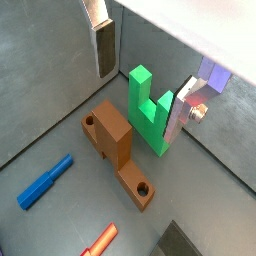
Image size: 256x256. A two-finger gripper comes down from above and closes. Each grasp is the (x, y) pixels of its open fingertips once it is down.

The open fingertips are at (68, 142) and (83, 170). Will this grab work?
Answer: No

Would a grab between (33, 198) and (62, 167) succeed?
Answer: No

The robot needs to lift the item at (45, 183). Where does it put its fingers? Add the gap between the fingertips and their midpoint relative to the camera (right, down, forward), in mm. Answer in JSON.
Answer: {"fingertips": [[37, 170], [55, 200]], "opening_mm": 63, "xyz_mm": [-145, 77, 286]}

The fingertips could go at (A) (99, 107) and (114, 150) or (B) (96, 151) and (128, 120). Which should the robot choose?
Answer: B

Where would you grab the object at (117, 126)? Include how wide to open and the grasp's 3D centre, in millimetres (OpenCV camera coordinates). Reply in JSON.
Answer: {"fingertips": [[99, 158], [125, 115]], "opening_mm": 76, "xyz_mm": [-19, 8, 258]}

